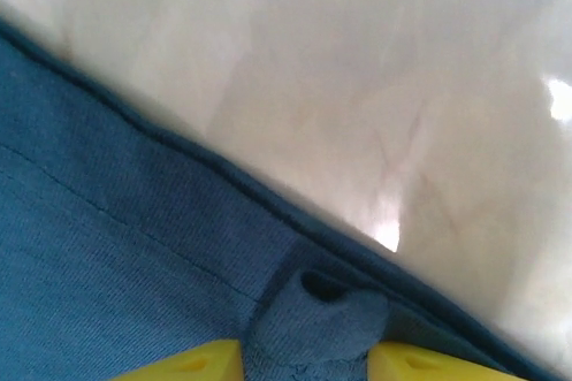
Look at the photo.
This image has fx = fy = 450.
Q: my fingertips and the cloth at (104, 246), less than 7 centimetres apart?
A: Yep
